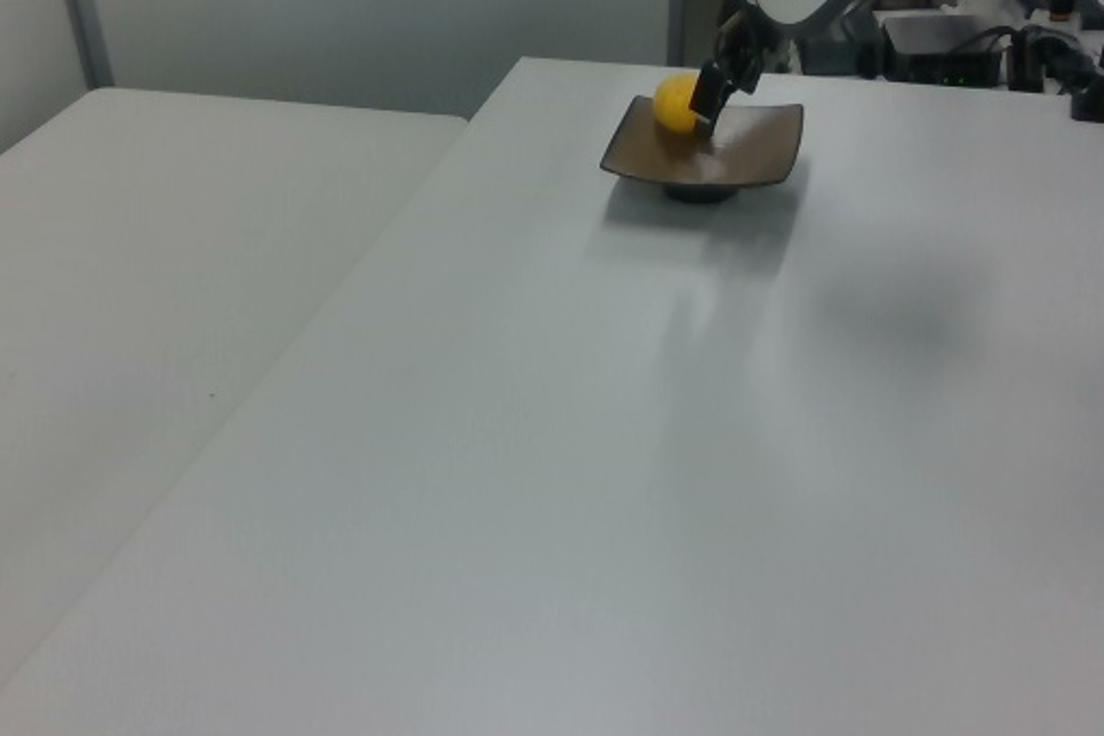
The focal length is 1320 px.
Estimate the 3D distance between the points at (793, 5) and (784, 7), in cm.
0.9
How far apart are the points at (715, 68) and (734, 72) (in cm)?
4.0
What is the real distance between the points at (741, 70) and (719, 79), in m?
0.04
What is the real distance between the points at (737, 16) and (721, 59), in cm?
4.8
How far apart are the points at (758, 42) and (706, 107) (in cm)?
8.3
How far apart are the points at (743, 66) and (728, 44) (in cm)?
3.5
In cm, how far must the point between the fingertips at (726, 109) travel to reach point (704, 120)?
6.2
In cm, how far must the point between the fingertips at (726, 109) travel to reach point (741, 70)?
8.6
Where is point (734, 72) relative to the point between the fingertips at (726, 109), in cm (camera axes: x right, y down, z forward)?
-0.9, -1.9, -8.5
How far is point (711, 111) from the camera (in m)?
1.38
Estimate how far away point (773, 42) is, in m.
1.34
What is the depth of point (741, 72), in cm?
138.0
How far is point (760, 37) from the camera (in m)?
1.33
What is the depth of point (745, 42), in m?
1.34
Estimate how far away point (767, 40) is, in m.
1.34
